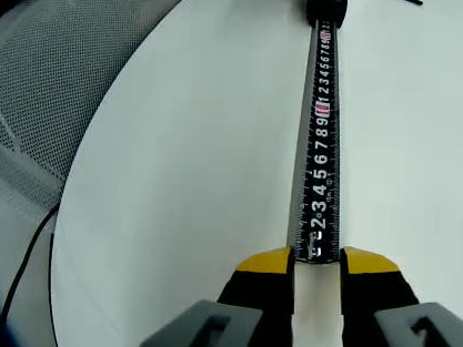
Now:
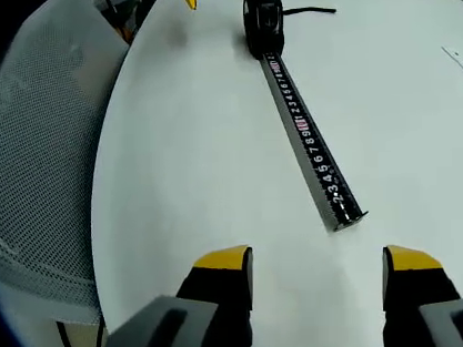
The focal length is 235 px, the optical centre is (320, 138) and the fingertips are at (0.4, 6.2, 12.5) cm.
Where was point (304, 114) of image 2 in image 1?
[332, 98]
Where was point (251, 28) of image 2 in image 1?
out of view
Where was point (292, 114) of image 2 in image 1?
[316, 93]
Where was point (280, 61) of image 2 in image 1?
[334, 33]
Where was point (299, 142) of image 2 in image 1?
[307, 123]
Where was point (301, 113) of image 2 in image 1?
[329, 95]
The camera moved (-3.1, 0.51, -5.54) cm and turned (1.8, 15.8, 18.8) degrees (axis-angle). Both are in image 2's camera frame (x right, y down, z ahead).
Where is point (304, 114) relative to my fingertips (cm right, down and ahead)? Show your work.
Match in image 1: (332, 98)
Lens distortion: small
Corrected for the turn = (332, 98) rotated by (-1.8, -15.8, -18.8) degrees = (255, 113)
Shift in x = 255 − 304 = -49 px
Pixels from centre = 255 − 320 = -65 px
Depth = (focal length × move right − pixels from centre × move ahead) ÷ shift = (235 × (-3.1) − (-65) × (-5.54)) ÷ (-49) = (-728.5 − 360.1) ÷ (-49) = -1088.6 ÷ (-49) = 22.2 cm
Right of the camera = (x − centre x) × depth ÷ focal length = (304 − 320) × 22.2 ÷ 235 = -1.5 cm
Down from the camera = (y − centre y) × depth ÷ focal length = (114 − 138) × 22.2 ÷ 235 = -2.3 cm
From the fingertips = (right, down, depth) − fingertips = (-1.5, -2.3, 22.2) − (0.4, 6.2, 12.5) = (-1.9, -8.5, 9.7) cm
Is that point where the fingertips would close? no
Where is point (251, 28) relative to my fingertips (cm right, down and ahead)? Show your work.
Match in image 1: out of view, so can't triangulate
Depth ≈ 26.1 cm
Right of the camera ≈ -8.7 cm
Down from the camera ≈ -13.8 cm
From the fingertips = (right, down, depth) − fingertips = (-8.7, -13.8, 26.1) − (0.4, 6.2, 12.5) = (-9.1, -20.0, 13.6) cm
Is that point where the fingertips would close? no
